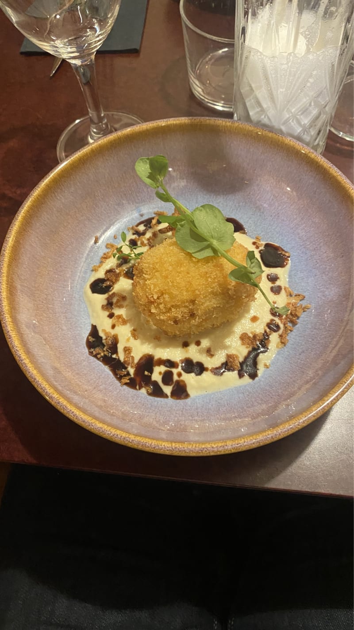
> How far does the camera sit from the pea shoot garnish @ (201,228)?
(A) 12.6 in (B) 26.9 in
A
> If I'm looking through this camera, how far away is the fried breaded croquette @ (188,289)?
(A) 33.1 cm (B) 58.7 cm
A
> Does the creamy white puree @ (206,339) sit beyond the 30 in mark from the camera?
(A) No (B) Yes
A
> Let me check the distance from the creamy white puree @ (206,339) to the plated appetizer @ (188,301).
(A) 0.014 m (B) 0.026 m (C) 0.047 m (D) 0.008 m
B
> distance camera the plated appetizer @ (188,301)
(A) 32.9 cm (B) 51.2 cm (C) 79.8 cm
A
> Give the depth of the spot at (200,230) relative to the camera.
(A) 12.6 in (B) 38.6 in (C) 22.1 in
A
